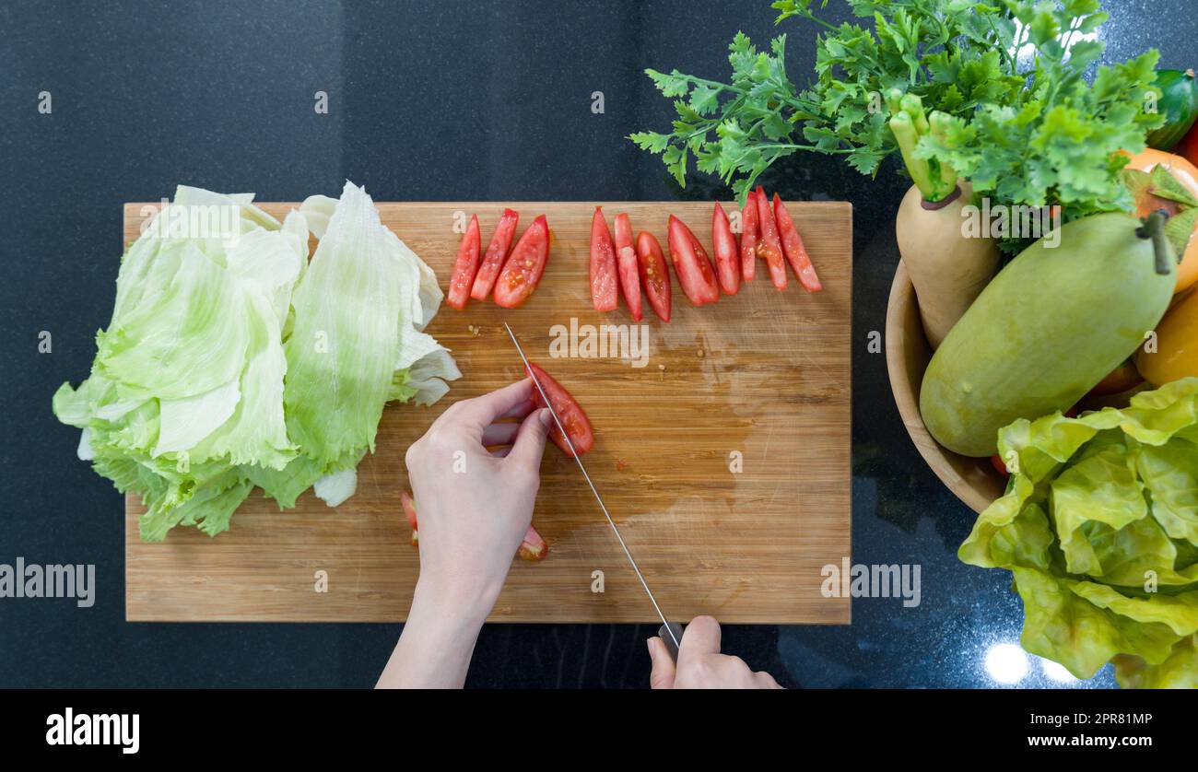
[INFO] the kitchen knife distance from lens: 58.4 cm.
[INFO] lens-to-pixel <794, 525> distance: 59.2 cm.
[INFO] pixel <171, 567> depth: 59.9 cm.
